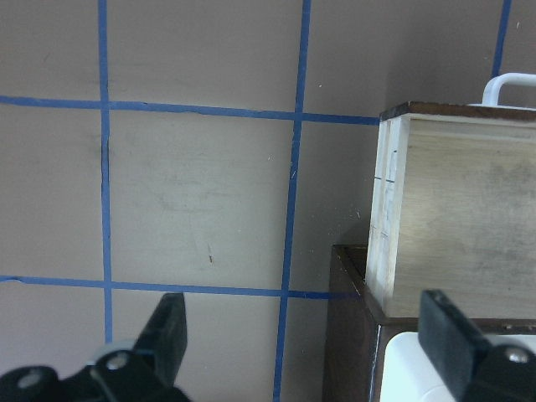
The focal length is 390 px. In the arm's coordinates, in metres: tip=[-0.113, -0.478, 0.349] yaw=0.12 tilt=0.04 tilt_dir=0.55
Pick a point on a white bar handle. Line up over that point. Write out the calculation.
White bar handle: at (516, 79)
Spot straight below the gripper: (279, 179)
Offset right in the picture ≈ 0.204 m
Offset up in the picture ≈ 0.103 m
Picture right, in the arm's axes = (cos(yaw), sin(yaw)) = (cos(0.12), sin(0.12)) = (0.993, 0.120)
Picture up, in the arm's axes = (-sin(yaw), cos(yaw)) = (-0.120, 0.993)
Move = offset right × picture right + offset up × picture up = 0.204 × (0.993, 0.120) + 0.103 × (-0.120, 0.993) = (0.190, 0.127) m
New position = tip + move = (-0.113, -0.478) + (0.190, 0.127) = (0.077, -0.351) m
Distance to move = √(0.190² + 0.127²) = 0.229 m
Lined up already (within 0.02 m)? 0.229 ≥ 0.02, so no
